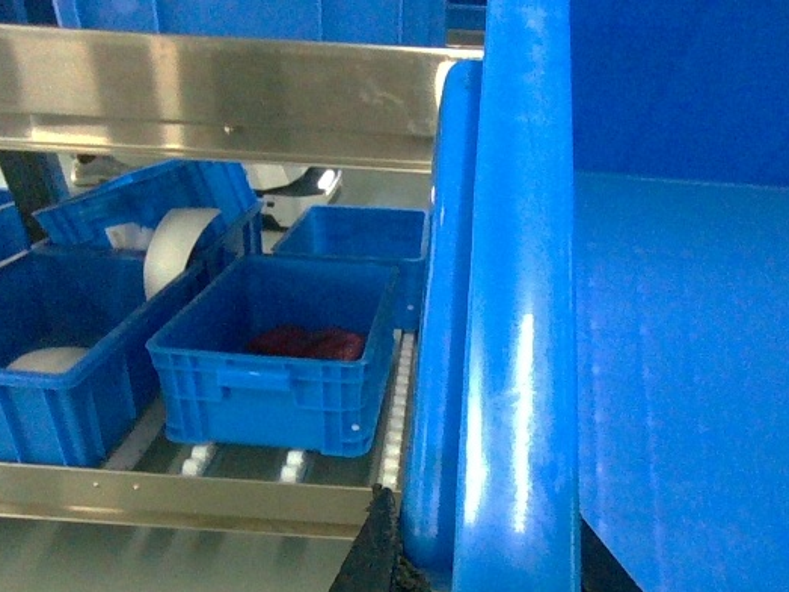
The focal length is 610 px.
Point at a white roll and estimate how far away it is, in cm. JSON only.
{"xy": [172, 249], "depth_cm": 117.0}
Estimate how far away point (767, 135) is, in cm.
27.2
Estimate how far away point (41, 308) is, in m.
1.210
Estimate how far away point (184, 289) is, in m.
1.114
